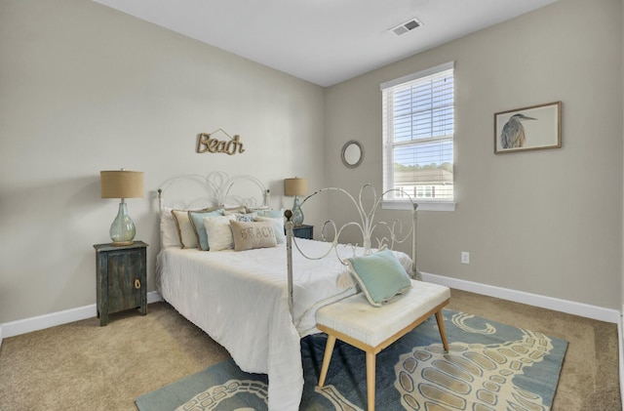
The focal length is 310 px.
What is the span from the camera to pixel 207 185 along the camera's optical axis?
3566 millimetres

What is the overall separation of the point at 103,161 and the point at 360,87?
3273mm

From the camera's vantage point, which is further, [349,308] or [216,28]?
[216,28]

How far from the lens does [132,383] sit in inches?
72.2

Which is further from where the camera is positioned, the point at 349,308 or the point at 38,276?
the point at 38,276

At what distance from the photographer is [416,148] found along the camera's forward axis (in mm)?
3850

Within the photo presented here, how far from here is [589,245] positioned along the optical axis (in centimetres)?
270

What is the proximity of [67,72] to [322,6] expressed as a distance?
2.29 meters

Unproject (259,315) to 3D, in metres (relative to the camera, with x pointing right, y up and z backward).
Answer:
(-0.30, -0.64, -1.82)

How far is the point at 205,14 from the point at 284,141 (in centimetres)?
179

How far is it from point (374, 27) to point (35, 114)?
3.15m

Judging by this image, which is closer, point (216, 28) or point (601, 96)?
point (601, 96)

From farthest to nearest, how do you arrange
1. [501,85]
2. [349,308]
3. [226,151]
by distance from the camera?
[226,151]
[501,85]
[349,308]

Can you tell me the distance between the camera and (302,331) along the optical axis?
1.76m

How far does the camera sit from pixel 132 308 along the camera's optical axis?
110 inches

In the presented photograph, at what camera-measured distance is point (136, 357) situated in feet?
6.95

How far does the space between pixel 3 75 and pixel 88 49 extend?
0.66 meters

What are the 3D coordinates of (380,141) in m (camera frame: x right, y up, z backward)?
(0.92, 0.86, -4.17)

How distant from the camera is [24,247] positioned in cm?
250

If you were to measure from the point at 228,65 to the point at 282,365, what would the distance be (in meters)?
3.37

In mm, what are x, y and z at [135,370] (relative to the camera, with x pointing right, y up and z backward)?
(-1115, -1038, -1964)

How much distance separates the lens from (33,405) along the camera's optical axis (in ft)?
5.40

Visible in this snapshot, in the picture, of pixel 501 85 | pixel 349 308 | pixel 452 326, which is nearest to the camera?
pixel 349 308
